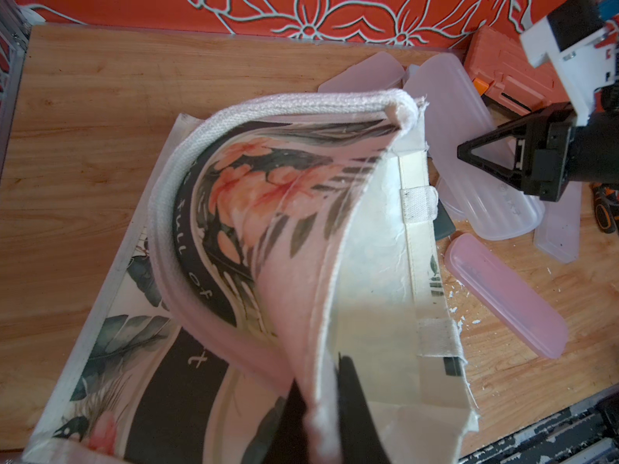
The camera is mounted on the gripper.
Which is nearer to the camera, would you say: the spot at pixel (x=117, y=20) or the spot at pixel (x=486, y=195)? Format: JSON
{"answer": "spot at pixel (x=486, y=195)"}
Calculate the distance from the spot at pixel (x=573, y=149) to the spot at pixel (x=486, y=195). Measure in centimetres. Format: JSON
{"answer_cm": 9.4}
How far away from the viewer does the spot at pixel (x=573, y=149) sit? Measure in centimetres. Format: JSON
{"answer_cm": 22.2}
